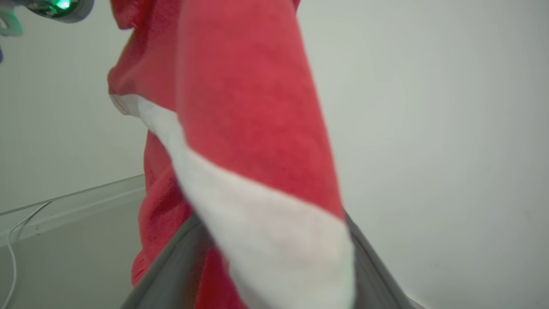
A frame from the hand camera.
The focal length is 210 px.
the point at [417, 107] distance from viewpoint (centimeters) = 48.8
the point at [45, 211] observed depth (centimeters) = 59.7
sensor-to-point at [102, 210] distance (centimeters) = 73.5
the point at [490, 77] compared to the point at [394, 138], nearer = point at [490, 77]
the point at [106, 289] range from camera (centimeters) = 54.4
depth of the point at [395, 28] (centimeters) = 47.4
